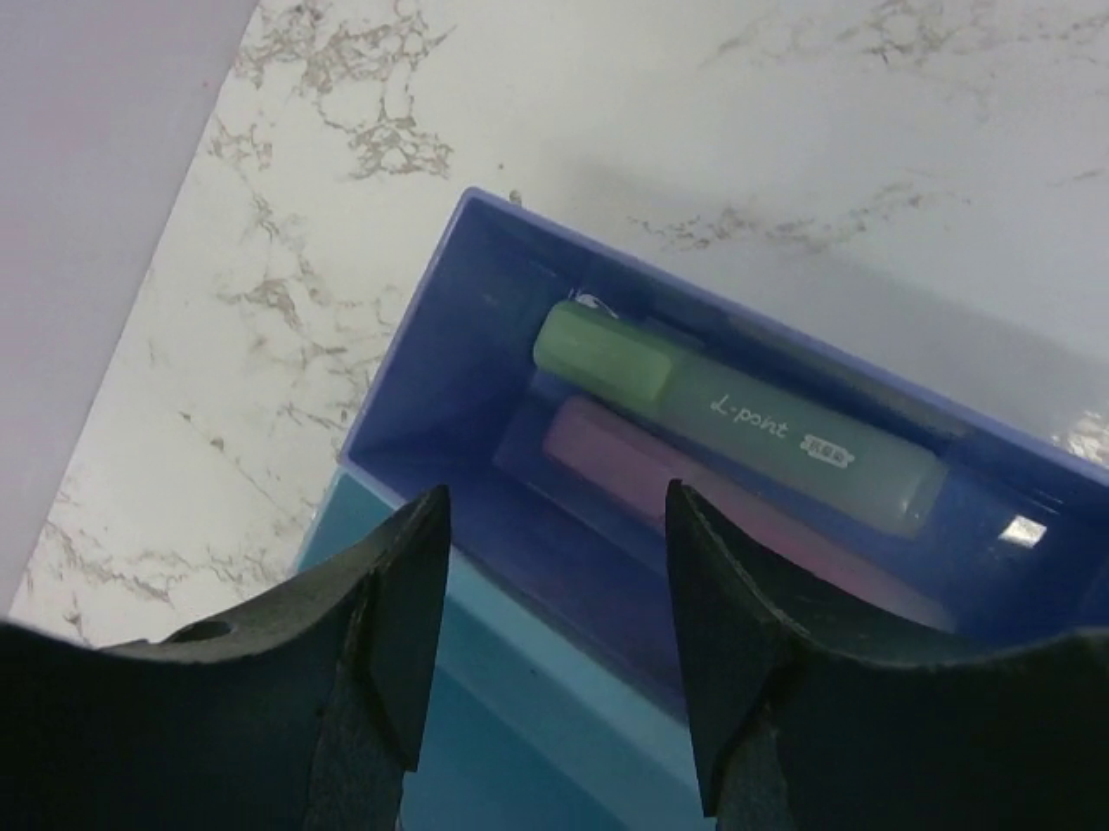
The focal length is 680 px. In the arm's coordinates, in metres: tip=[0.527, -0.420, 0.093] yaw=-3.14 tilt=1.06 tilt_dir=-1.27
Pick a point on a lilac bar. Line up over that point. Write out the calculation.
Lilac bar: pixel (614, 454)
Going straight down, the gripper lands at: (634, 500)
Gap right in the image ≈ -0.005 m
Gap up in the image ≈ 0.013 m
Image right, in the arm's axes = (cos(yaw), sin(yaw)) = (cos(-3.14), sin(-3.14)) = (-1.000, -0.002)
Image up, in the arm's axes = (-sin(yaw), cos(yaw)) = (0.002, -1.000)
Move = gap right × image right + gap up × image up = -0.005 × (-1.000, -0.002) + 0.013 × (0.002, -1.000) = (0.005, -0.013) m
Goal = tip + move = (0.527, -0.420) + (0.005, -0.013) = (0.532, -0.433) m
Length of the move = √(0.005² + (-0.013)²) = 0.014 m
Lined up before the move (within 0.02 m)? 0.014 < 0.02, so yes
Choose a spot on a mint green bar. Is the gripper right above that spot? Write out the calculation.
Mint green bar: pixel (872, 475)
Going straight down, the gripper lands at: (634, 500)
Gap right in the image ≈ 0.062 m
Gap up in the image ≈ 0.007 m
Image right, in the arm's axes = (cos(yaw), sin(yaw)) = (cos(-3.14), sin(-3.14)) = (-1.000, -0.002)
Image up, in the arm's axes = (-sin(yaw), cos(yaw)) = (0.002, -1.000)
Move = gap right × image right + gap up × image up = 0.062 × (-1.000, -0.002) + 0.007 × (0.002, -1.000) = (-0.062, -0.007) m
Goal = tip + move = (0.527, -0.420) + (-0.062, -0.007) = (0.465, -0.427) m
Length of the move = √((-0.062)² + (-0.007)²) = 0.062 m
Lined up (within 0.02 m)? 0.062 ≥ 0.02, so no
